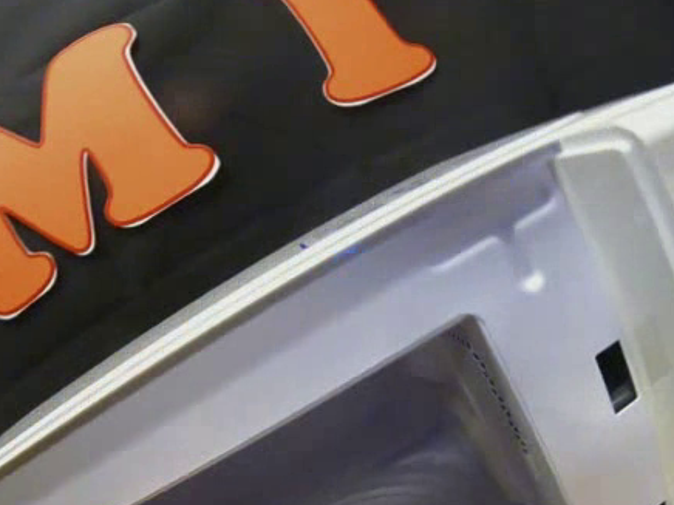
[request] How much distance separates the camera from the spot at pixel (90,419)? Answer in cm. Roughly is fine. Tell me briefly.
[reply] Roughly 10 cm from the viewpoint.
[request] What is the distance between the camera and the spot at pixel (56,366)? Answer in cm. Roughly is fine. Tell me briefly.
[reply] Its depth is about 56 cm.
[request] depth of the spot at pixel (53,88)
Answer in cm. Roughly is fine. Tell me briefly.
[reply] Estimated at 55 cm.
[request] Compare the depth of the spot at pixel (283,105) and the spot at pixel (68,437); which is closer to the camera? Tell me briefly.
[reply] Pretty sure it's the spot at pixel (68,437).
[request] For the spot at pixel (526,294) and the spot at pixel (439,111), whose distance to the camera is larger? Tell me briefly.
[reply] Probably the spot at pixel (439,111).
